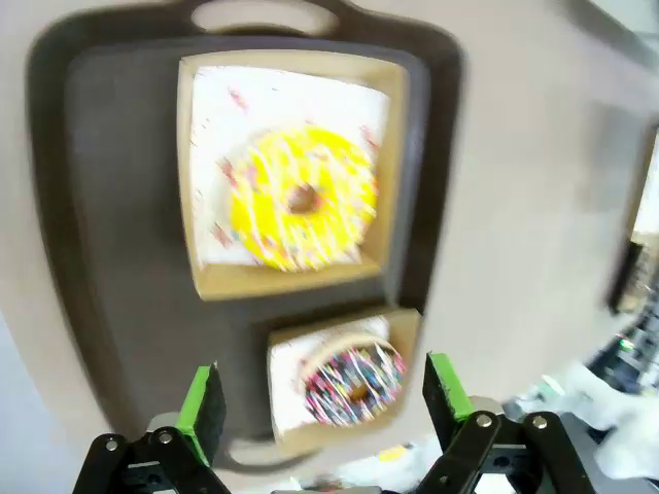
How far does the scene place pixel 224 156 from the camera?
22.6 cm

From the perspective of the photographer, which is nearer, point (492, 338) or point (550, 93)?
point (550, 93)

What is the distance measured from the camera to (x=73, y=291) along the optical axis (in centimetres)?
20.9

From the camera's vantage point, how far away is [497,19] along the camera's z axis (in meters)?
0.253

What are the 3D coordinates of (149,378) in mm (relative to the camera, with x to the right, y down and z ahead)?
(-148, 105, 272)

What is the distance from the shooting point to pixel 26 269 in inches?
8.01

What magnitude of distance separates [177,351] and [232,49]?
0.733 ft

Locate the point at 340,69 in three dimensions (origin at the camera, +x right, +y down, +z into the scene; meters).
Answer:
(0.008, -0.121, 0.228)

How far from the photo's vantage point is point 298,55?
21.3 centimetres

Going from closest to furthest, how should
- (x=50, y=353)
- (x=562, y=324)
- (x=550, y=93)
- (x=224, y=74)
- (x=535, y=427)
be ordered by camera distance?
(x=535, y=427) < (x=224, y=74) < (x=50, y=353) < (x=550, y=93) < (x=562, y=324)

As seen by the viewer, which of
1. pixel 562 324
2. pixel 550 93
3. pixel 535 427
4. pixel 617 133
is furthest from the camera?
pixel 562 324

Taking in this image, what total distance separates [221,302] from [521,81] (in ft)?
1.060

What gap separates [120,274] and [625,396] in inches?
42.66

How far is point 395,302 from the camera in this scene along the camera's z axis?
331 mm

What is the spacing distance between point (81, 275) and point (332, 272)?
0.581ft

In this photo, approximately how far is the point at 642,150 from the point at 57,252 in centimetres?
71.8

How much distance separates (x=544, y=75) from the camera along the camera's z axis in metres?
0.293

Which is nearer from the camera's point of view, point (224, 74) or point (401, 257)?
point (224, 74)

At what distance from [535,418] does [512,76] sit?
29.6 cm

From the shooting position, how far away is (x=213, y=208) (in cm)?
23.4

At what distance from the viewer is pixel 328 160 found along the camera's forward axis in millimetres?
218

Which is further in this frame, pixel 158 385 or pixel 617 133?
pixel 617 133

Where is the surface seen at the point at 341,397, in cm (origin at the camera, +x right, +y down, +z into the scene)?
(1.1, 12.6, 30.4)
